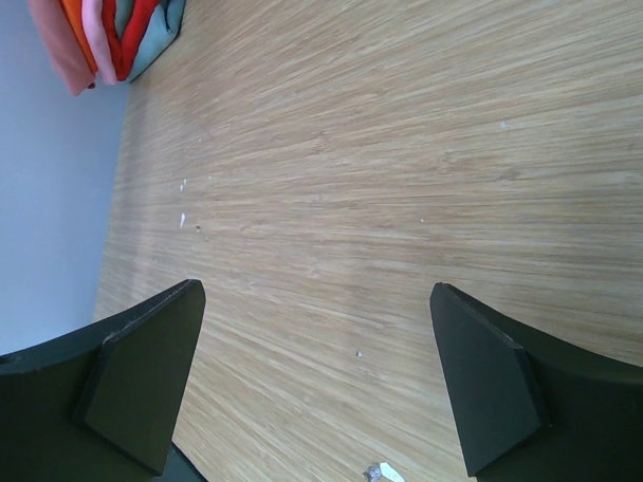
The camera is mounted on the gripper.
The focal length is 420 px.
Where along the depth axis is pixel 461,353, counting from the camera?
11.8cm
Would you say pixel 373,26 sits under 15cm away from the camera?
Nope
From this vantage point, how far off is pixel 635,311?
14.0cm
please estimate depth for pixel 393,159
23.3cm
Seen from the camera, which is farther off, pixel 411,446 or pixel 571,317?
Pixel 411,446
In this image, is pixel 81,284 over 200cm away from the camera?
Nope
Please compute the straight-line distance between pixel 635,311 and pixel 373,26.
21.3cm
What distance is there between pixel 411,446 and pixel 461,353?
10.6cm
